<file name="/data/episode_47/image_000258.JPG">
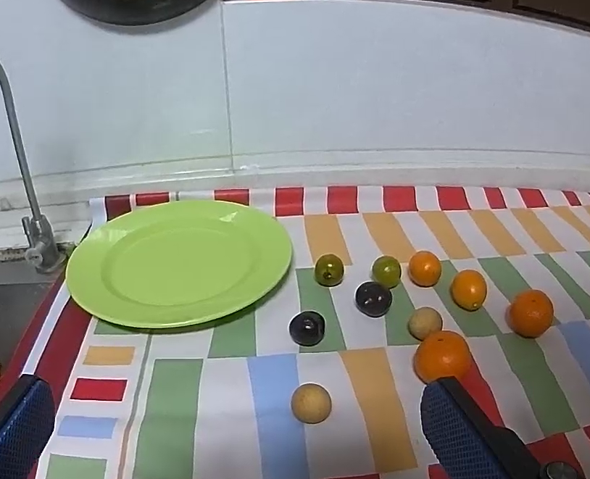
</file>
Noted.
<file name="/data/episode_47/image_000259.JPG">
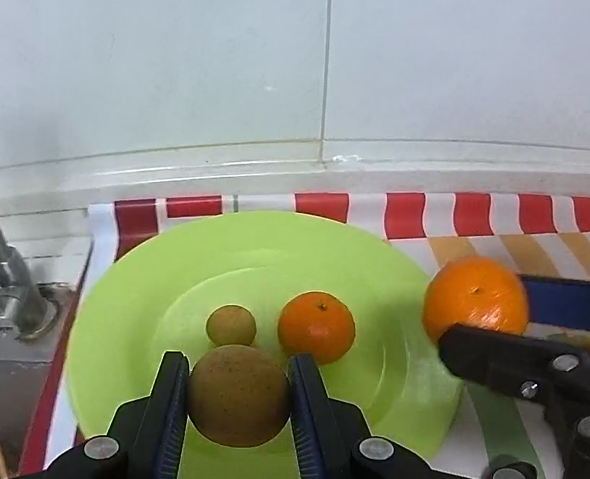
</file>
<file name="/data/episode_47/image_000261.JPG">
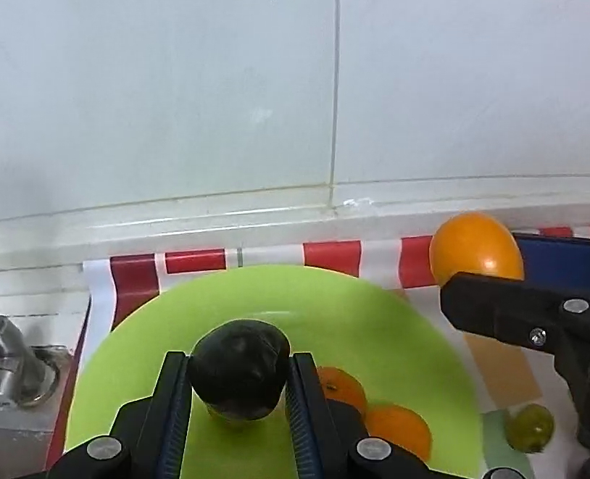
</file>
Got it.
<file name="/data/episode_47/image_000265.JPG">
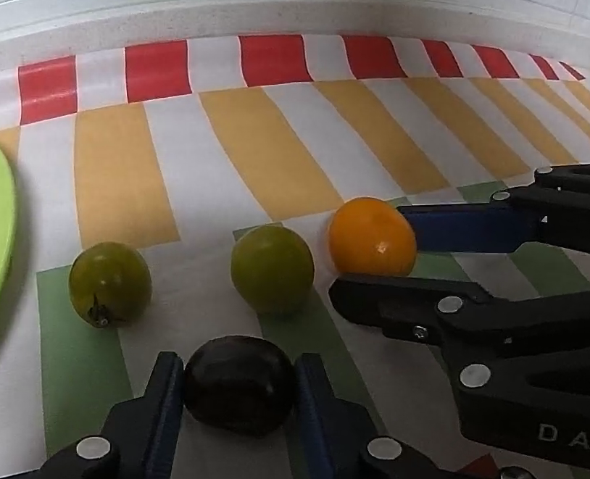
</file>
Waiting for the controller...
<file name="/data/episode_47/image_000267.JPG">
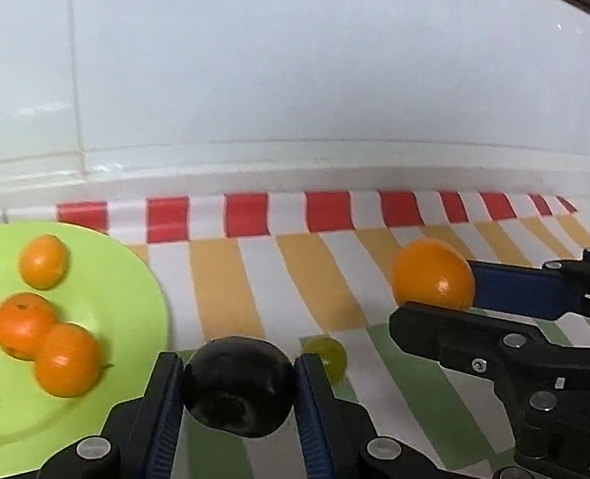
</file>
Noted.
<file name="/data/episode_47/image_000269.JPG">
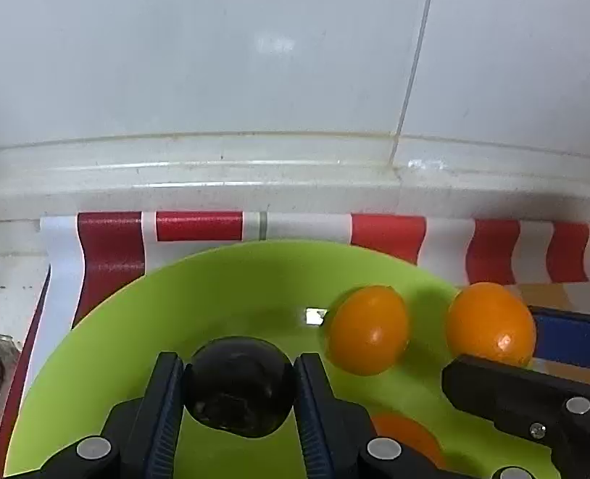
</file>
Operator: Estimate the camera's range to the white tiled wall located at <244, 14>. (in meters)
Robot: 0.162
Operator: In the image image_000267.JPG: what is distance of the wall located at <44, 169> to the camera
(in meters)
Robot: 0.306
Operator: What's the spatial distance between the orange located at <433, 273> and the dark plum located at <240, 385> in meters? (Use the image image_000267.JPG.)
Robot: 0.081
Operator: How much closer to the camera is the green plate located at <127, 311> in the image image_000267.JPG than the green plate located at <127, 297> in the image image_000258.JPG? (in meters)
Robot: 0.120
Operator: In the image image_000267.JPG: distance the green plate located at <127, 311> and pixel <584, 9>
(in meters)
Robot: 0.655
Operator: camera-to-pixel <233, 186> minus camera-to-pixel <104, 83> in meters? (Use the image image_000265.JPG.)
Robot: -0.035
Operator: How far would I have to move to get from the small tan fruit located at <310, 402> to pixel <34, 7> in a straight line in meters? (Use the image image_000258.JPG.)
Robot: 0.488
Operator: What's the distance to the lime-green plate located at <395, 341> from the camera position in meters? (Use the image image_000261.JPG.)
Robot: 0.257
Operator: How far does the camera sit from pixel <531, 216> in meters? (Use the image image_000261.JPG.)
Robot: 0.335
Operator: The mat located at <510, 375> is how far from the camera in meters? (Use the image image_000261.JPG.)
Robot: 0.252
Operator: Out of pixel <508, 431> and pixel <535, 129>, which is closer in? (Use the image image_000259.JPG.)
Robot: pixel <508, 431>
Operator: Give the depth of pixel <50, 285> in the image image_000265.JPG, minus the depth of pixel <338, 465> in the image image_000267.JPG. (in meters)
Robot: 0.068
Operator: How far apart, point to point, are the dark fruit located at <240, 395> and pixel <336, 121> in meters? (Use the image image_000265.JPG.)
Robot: 0.169
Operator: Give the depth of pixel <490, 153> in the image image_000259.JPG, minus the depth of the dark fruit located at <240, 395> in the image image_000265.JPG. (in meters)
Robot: 0.250
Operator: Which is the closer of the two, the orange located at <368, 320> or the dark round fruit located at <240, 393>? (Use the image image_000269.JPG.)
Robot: dark round fruit
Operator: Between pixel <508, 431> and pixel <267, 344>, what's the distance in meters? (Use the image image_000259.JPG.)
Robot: 0.147
